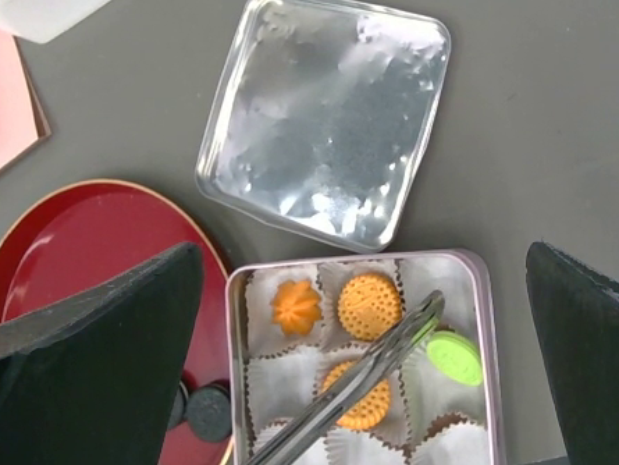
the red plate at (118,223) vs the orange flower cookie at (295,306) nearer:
The orange flower cookie
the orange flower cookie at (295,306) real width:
3.5 cm
